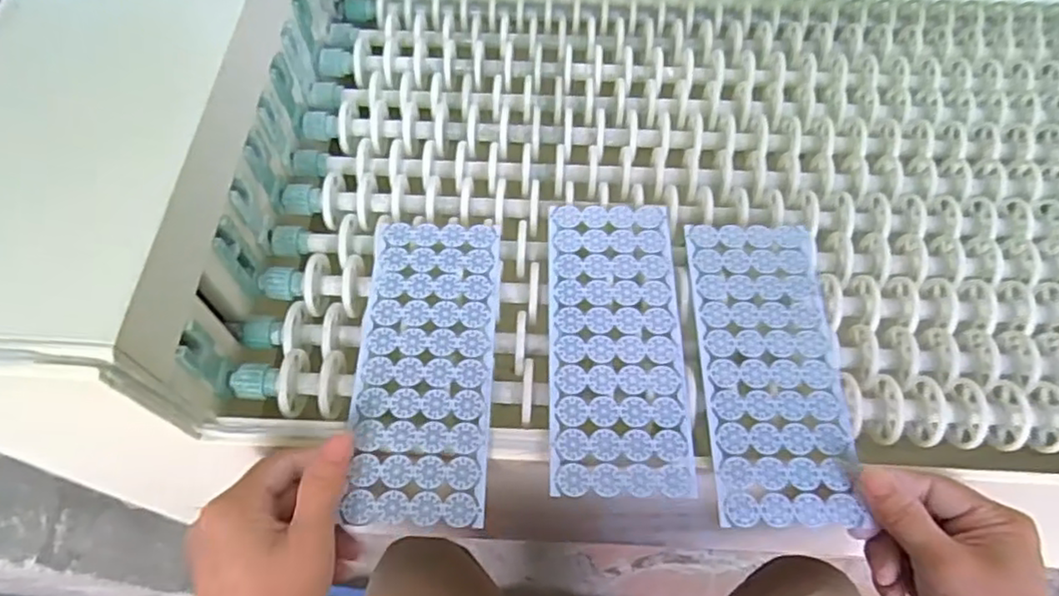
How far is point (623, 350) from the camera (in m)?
0.392
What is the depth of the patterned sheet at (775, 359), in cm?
38.7
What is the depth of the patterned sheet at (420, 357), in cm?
38.7
